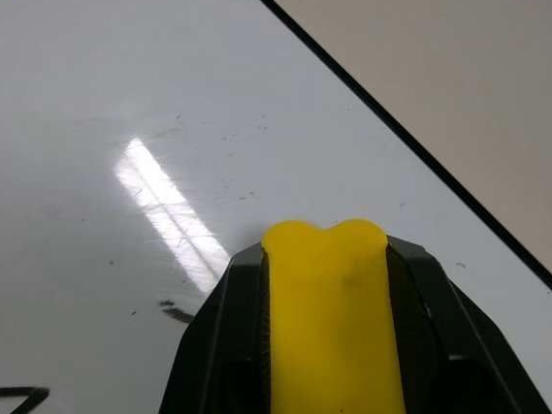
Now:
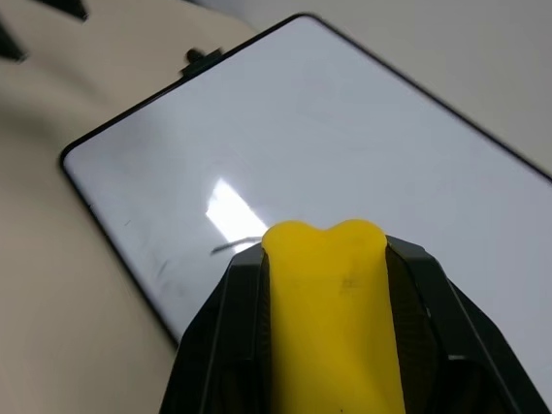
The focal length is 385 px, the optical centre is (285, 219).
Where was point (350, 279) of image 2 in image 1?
moved
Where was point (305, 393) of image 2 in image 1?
moved
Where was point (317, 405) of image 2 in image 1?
moved
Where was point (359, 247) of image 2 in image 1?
moved
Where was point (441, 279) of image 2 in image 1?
on the gripper
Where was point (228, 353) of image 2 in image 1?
on the gripper
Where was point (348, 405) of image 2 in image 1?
moved
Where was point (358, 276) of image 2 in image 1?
moved
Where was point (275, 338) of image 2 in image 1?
moved
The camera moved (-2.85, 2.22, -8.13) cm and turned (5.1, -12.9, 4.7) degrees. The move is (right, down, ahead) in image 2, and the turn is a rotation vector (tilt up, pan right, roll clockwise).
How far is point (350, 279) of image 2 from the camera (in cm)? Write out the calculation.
Match in image 1: it moved, so can't triangulate
Depth ≈ 9.1 cm
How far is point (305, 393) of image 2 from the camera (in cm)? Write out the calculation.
Match in image 1: it moved, so can't triangulate
Depth ≈ 7.7 cm
